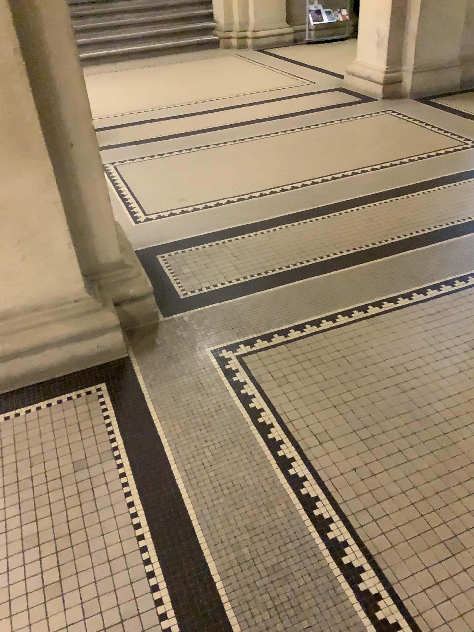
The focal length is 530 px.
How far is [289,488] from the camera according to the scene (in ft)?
5.34

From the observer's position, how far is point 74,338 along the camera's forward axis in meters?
2.11

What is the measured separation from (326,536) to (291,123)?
4.13m

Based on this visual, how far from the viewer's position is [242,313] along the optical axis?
2422mm

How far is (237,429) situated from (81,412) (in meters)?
0.59

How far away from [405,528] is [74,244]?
1552 millimetres

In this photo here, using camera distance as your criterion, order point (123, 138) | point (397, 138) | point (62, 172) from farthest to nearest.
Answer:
point (123, 138)
point (397, 138)
point (62, 172)

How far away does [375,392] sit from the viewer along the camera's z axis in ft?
6.40

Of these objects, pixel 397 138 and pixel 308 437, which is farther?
pixel 397 138

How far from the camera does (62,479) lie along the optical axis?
67.4 inches

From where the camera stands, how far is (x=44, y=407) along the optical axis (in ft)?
6.55

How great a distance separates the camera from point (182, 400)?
198 centimetres

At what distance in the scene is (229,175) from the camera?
12.7 ft

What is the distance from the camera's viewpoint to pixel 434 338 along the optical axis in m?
2.17

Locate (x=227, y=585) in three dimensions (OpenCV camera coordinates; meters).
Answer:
(-0.02, 0.73, 1.39)

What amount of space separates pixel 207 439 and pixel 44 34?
1.47 meters

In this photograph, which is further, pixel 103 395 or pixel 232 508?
pixel 103 395

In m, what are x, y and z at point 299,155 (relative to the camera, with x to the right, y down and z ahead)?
(0.49, -1.21, 4.13)

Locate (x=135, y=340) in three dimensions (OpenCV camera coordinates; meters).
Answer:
(-0.44, 0.14, 2.30)

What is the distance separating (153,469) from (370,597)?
29.6 inches

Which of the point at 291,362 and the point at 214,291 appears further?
the point at 214,291

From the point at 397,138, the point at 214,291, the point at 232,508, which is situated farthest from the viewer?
the point at 397,138

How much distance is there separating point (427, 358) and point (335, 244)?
1033 millimetres
